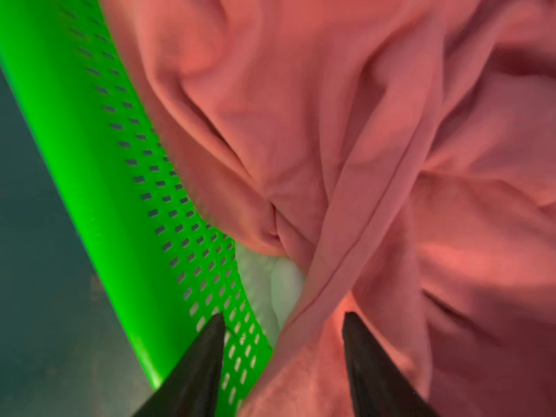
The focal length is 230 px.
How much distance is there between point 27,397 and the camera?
0.664 ft

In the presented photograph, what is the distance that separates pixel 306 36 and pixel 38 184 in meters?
0.220

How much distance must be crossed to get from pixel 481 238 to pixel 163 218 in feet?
0.451

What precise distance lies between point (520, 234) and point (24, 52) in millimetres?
196

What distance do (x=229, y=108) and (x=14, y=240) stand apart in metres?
0.218

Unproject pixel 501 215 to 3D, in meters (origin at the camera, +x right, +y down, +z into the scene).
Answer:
(0.097, 0.003, 0.102)

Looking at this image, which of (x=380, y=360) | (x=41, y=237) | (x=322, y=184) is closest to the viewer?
(x=380, y=360)

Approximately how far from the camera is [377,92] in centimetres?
8.7

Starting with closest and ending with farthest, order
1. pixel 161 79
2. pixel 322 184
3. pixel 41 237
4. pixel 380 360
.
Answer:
pixel 380 360, pixel 161 79, pixel 322 184, pixel 41 237

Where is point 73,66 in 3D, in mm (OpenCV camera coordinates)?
(-73, -48, 81)

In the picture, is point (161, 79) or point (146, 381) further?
point (146, 381)

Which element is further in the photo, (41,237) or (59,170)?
(41,237)

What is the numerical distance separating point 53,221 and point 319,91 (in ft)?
0.717

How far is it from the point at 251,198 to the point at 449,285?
4.13 inches

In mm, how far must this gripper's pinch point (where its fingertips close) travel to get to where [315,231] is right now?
43

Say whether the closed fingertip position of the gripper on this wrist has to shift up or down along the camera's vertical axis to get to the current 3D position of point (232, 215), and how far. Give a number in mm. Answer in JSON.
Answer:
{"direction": "up", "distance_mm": 43}

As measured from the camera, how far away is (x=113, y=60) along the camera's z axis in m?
0.096

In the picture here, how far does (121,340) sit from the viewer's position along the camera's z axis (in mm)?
196

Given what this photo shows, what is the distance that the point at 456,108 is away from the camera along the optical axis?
0.094 m

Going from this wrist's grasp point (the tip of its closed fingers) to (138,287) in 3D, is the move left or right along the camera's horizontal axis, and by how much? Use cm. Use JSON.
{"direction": "left", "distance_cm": 4.8}

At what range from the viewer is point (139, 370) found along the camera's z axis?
0.200 metres

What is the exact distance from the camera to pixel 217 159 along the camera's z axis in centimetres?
10.5

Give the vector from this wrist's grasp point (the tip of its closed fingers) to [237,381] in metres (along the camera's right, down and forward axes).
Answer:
(-0.017, 0.026, 0.012)

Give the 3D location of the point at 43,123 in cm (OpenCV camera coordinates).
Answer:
(-7.4, -2.5, 7.2)

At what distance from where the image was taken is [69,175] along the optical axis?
0.075 metres

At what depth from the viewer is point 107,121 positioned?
88 mm

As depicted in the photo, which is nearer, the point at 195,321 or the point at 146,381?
the point at 195,321
